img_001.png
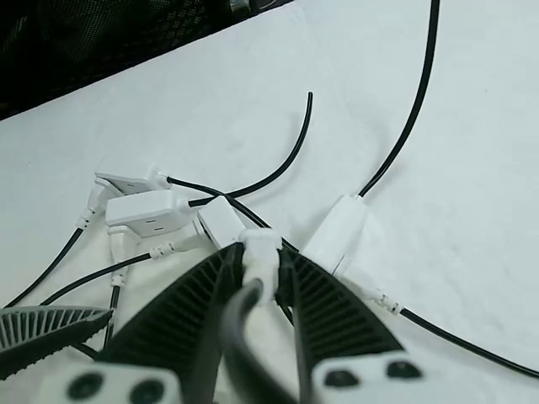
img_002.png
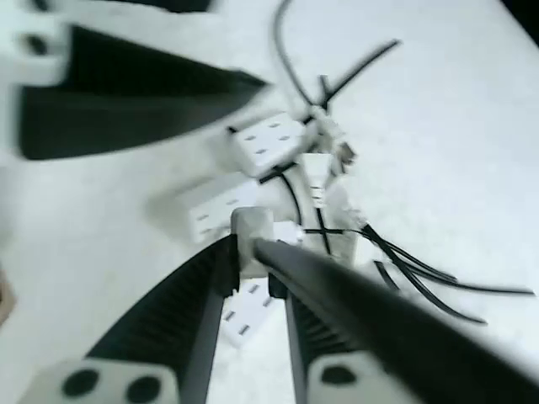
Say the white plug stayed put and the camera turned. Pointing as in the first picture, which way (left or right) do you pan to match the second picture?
left
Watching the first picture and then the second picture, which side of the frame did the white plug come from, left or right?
left
